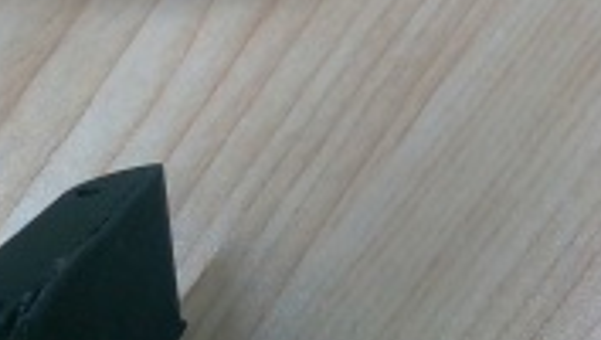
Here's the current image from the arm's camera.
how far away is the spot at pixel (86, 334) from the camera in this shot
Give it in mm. 73
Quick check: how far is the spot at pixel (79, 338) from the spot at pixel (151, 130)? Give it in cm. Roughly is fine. 5
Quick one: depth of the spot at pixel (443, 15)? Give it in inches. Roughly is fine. 5
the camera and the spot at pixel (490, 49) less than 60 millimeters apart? no
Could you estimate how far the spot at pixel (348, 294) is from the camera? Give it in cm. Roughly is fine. 10
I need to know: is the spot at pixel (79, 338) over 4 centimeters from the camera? yes
